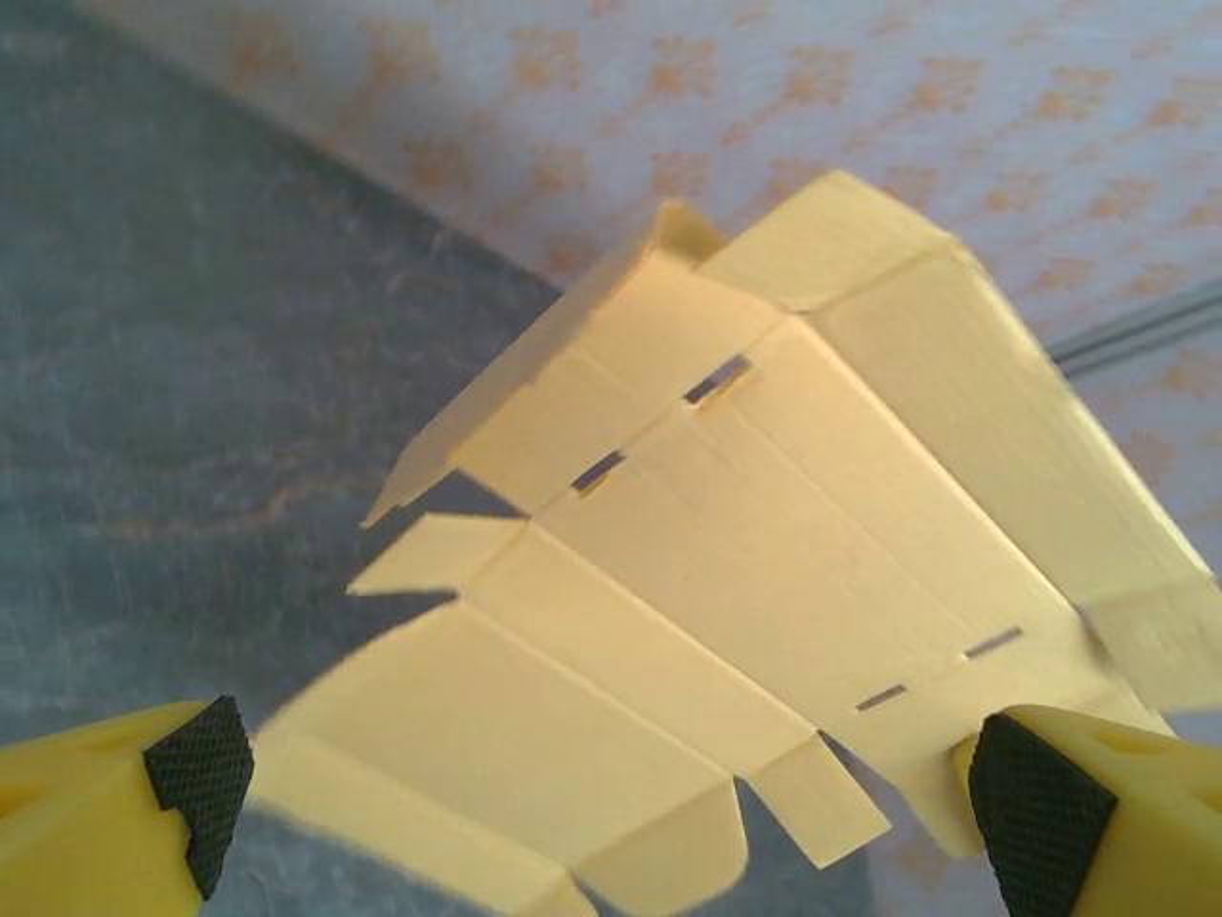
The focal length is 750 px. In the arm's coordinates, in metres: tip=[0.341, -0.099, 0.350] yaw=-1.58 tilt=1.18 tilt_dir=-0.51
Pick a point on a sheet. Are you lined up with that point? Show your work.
Sheet: pixel (764, 516)
Spot straight below the gripper: left of the image
Offset right in the image ≈ 0.114 m
Offset up in the image ≈ 0.079 m
Image right, in the arm's axes = (cos(yaw), sin(yaw)) = (cos(-1.58), sin(-1.58)) = (-0.009, -1.000)
Image up, in the arm's axes = (-sin(yaw), cos(yaw)) = (1.000, -0.009)
Move = offset right · image right + offset up · image up = 0.114 · (-0.009, -1.000) + 0.079 · (1.000, -0.009) = (0.078, -0.115) m
New position = tip + move = (0.341, -0.099) + (0.078, -0.115) = (0.419, -0.214) m
Length of the move = √(0.078² + (-0.115)²) = 0.139 m
Lined up (within 0.02 m)? 0.139 ≥ 0.02, so no
